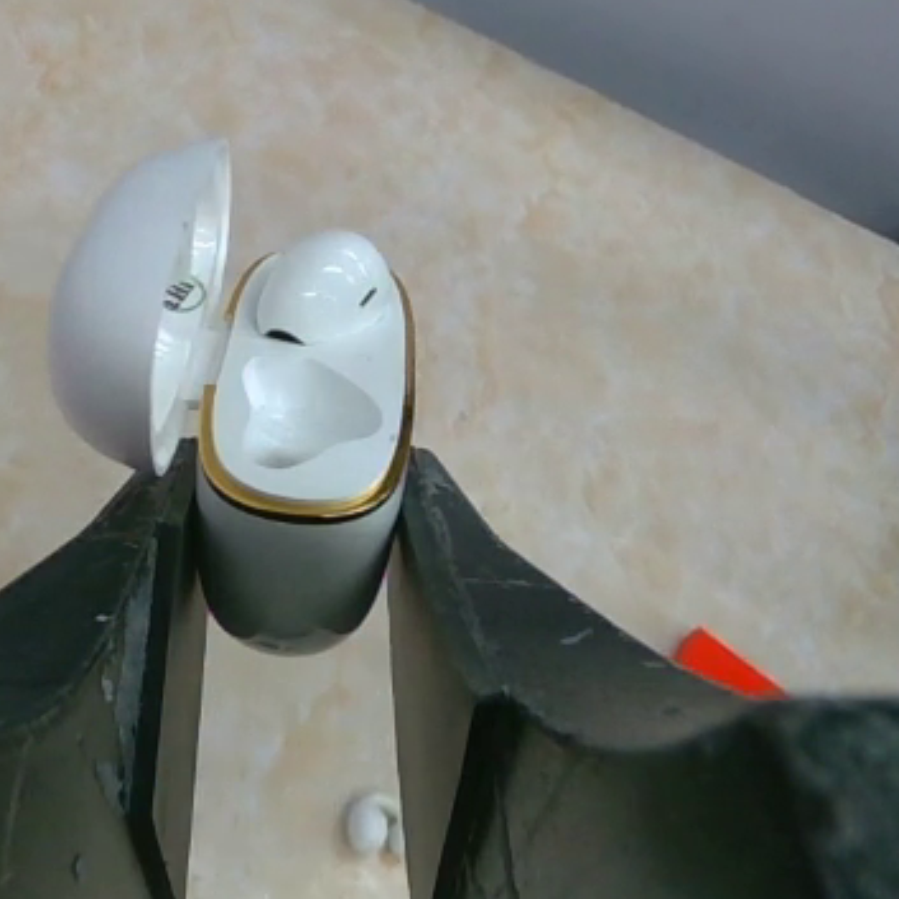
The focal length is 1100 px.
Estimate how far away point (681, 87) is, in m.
0.789
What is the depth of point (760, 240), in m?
0.691
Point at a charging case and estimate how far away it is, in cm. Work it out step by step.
Location: (174, 370)
Edges: (112, 187), (386, 554)
Size in pixels = √((386 − 112)² + (554 − 187)²) = 458 px
Actual size ≈ 5.0 cm
Depth = focal length × actual size ÷ size in pixels = 1100 × 5.0 ÷ 458 = 12.0 cm
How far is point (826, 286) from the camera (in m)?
0.679
